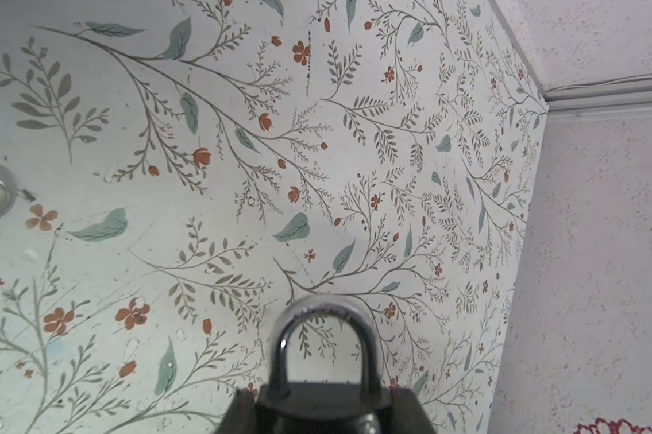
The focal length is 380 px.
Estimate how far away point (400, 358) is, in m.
0.401
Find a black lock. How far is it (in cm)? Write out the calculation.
Pixel: (323, 425)
Edge pixels: (255, 413), (390, 414)
Size in the image = sqrt((390 - 255)^2 + (414 - 413)^2) = 135 px
Physical size ≈ 2.9 cm
Distance from the camera = focal length * physical size / size in the image = 380 * 2.9 / 135 = 8.2 cm
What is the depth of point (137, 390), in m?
0.225
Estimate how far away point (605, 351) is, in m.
0.545
